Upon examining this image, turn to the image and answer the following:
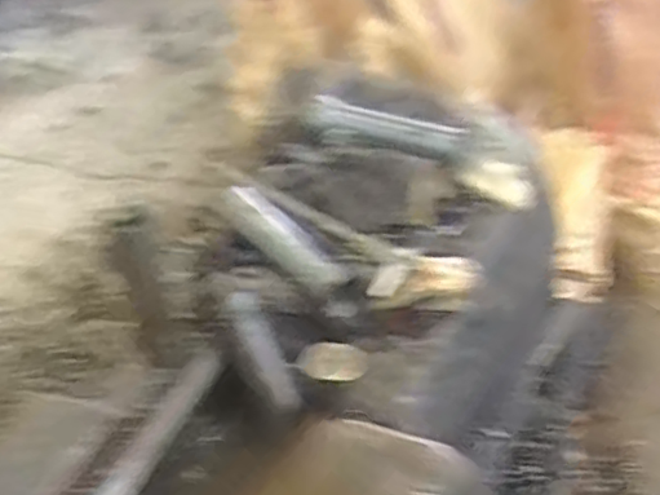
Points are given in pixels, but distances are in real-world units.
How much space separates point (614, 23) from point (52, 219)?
172.3 centimetres

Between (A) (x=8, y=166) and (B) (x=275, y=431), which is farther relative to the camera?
(A) (x=8, y=166)

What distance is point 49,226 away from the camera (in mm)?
2419

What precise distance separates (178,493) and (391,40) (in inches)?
60.61

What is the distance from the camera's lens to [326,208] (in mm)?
834

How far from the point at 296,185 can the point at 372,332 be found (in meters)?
0.19

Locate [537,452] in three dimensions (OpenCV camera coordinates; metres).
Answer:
(0.286, 0.282, 1.042)

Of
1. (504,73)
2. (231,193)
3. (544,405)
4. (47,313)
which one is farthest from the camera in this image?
(504,73)

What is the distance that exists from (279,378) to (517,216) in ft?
1.25

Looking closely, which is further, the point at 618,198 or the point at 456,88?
the point at 456,88

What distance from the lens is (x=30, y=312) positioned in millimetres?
1854

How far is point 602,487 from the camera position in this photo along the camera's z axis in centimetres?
155.1

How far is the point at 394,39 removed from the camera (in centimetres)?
206.6

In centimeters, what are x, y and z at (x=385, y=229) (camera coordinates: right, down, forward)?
(5.8, -1.9, 80.8)

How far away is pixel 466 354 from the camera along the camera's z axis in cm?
82.0

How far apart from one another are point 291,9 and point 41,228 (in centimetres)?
106.5

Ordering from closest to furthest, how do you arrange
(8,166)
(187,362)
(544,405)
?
(187,362) < (544,405) < (8,166)

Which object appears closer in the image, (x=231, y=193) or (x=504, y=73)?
(x=231, y=193)

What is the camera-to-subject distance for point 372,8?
1.99 m

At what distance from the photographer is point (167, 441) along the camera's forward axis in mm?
762

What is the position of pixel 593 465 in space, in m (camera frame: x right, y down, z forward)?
(0.550, 0.456, 1.576)

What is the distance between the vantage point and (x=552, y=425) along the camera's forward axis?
1.07 metres

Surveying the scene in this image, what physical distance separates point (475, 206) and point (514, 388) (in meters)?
0.27
